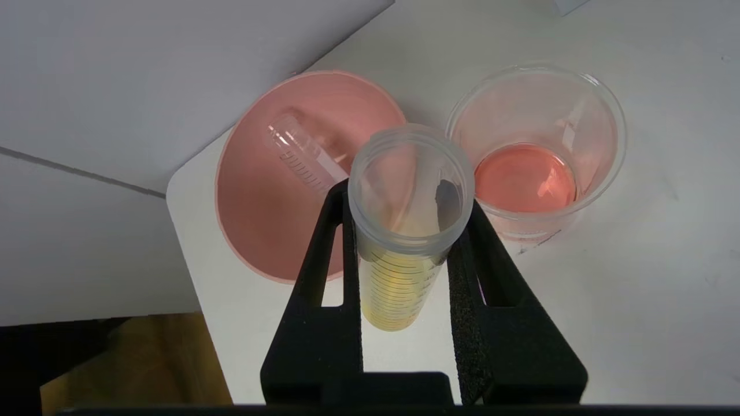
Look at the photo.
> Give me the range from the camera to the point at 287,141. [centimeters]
28.6
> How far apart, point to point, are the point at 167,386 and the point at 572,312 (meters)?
1.366
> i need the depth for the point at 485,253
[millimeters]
95
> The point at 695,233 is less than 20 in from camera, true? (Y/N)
Y
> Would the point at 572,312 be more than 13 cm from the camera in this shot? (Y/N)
Y
